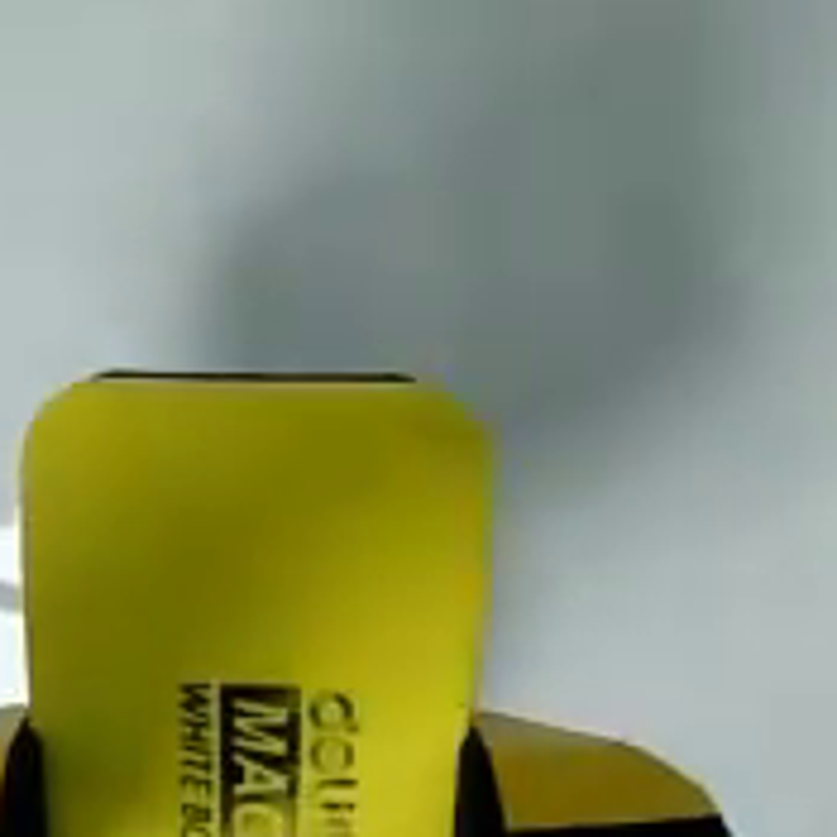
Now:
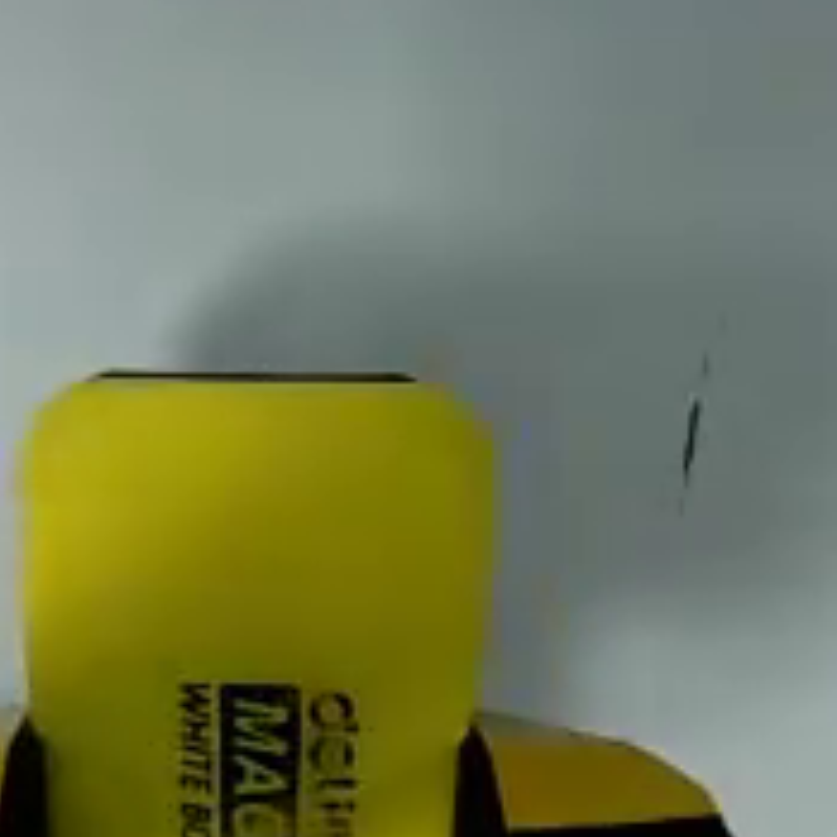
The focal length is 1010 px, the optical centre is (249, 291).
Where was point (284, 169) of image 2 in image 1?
out of view
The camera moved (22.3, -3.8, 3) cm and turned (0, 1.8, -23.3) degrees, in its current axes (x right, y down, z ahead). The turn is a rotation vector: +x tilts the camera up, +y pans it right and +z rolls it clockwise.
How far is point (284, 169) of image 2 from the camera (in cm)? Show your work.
In image 1: out of view, so can't triangulate
Depth ~ 15.1 cm
